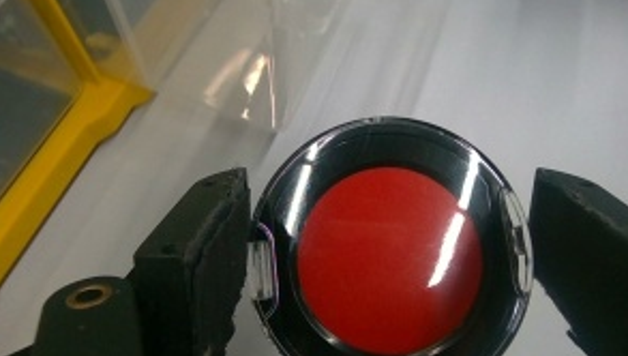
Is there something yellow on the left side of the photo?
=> Yes, there is a yellow frame or edge on the left side.
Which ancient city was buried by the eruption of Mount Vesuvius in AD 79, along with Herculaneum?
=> Pompeii
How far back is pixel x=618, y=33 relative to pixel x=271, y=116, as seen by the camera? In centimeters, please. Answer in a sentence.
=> Relative to pixel x=271, y=116, pixel x=618, y=33 is further back by 7.5 cm.
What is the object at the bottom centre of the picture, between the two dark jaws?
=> It is a round black compact with a clear lid and something red inside.
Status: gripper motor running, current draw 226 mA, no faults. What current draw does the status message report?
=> 226 mA
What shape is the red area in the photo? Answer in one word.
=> Round
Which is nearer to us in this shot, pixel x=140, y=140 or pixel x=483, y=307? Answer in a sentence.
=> Out of pixel x=140, y=140 and pixel x=483, y=307, closest to the camera is pixel x=483, y=307.
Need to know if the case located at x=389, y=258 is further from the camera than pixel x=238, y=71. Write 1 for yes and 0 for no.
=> 0
